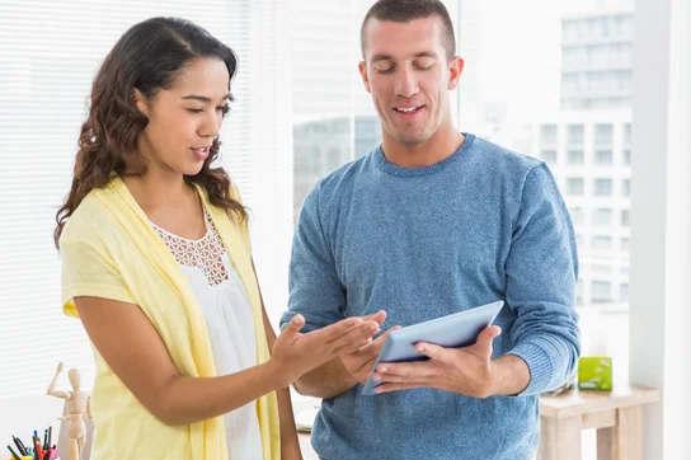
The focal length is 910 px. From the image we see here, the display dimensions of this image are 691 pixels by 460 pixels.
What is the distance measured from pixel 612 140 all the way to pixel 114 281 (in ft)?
6.02

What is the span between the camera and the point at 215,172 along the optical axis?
1663 millimetres

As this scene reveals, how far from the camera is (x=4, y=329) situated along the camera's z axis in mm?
2948

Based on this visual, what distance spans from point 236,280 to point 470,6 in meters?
2.22

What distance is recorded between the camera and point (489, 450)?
160 cm

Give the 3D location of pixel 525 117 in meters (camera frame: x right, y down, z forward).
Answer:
(0.63, -0.39, 3.18)

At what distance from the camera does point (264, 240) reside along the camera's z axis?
3439 millimetres

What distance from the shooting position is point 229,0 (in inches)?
131

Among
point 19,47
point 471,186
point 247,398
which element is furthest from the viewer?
point 19,47

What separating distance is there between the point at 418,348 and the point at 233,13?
2.27m

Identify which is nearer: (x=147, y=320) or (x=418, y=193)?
(x=147, y=320)

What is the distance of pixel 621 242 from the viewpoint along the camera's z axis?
2779mm

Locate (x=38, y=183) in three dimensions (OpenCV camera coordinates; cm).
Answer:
(-101, -15, 299)

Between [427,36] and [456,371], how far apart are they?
0.64m

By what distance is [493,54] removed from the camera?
3362 mm

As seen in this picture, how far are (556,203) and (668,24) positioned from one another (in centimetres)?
105

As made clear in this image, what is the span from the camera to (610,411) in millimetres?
2513

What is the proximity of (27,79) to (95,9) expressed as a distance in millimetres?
334

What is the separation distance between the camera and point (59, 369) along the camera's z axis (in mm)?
2123

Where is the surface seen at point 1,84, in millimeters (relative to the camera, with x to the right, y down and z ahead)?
(-1104, -467, 2920)

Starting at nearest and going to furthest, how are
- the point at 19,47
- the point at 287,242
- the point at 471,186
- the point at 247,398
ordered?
the point at 247,398 < the point at 471,186 < the point at 19,47 < the point at 287,242

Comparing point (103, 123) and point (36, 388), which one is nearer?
point (103, 123)
